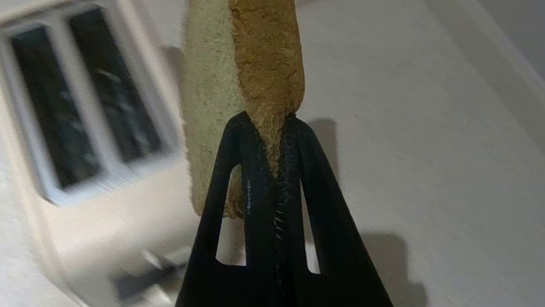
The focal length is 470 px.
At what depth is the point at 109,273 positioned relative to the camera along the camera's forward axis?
0.291m

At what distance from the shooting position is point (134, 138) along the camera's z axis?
0.990 feet

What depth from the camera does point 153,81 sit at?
1.046 ft

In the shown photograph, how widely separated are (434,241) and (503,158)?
0.437ft

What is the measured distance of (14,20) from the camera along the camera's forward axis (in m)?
0.326

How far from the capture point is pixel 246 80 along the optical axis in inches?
4.28

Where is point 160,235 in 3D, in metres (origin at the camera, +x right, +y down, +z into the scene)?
(-0.071, 0.051, 0.288)

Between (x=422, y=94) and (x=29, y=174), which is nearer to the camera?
(x=29, y=174)

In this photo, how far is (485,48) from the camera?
0.567 m

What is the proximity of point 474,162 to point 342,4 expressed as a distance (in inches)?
9.73

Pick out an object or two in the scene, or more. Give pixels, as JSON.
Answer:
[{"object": "bread", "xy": [244, 25]}]

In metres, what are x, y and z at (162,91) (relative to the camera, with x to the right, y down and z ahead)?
(-0.077, -0.043, 0.316)

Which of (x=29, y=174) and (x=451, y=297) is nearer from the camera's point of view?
(x=29, y=174)

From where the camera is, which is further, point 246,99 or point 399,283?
point 399,283

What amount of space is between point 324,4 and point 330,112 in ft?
0.509

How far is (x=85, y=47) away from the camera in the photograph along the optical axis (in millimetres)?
327

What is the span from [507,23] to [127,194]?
0.463 meters

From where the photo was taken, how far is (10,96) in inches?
11.81
